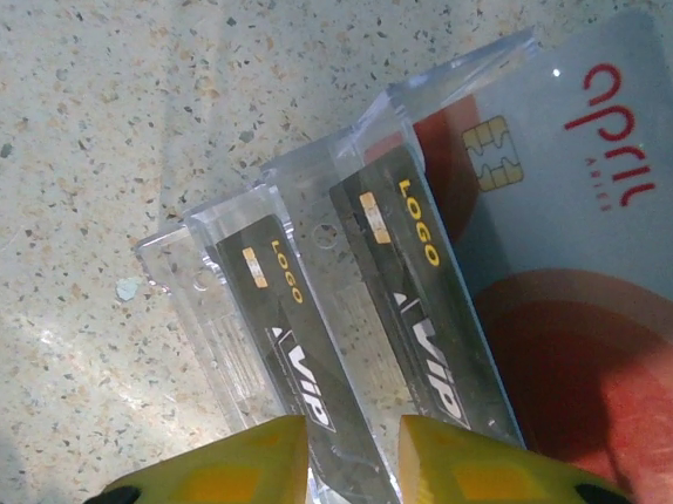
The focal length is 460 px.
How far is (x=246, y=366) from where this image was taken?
17.3 cm

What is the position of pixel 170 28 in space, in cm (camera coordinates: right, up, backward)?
(-5.8, 7.8, -16.2)

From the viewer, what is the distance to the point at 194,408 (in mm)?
175

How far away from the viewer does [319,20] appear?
16.2 cm

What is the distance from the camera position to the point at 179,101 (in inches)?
6.47

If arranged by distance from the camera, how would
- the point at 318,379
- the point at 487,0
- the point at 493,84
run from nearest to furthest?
the point at 493,84, the point at 318,379, the point at 487,0

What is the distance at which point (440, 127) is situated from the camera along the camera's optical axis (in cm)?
8.1

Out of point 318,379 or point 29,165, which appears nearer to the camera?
point 318,379

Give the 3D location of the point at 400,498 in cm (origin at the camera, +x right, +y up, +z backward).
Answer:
(1.6, -6.0, -10.9)

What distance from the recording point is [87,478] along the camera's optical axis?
0.580 ft

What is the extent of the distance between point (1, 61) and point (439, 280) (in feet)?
0.57

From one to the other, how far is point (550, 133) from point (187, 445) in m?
0.17

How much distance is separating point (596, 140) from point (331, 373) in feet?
0.24

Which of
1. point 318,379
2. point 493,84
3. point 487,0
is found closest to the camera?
point 493,84

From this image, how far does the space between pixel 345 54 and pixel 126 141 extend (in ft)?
0.27

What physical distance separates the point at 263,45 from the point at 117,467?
0.17 meters

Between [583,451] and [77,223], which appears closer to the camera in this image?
[583,451]

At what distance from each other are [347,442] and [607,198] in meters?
0.08

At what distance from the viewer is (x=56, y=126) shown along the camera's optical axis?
16.5 cm

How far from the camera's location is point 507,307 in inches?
3.24

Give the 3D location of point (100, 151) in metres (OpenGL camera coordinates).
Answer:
(-0.084, 0.036, -0.166)

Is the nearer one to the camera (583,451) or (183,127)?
(583,451)

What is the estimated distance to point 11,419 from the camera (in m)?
0.17
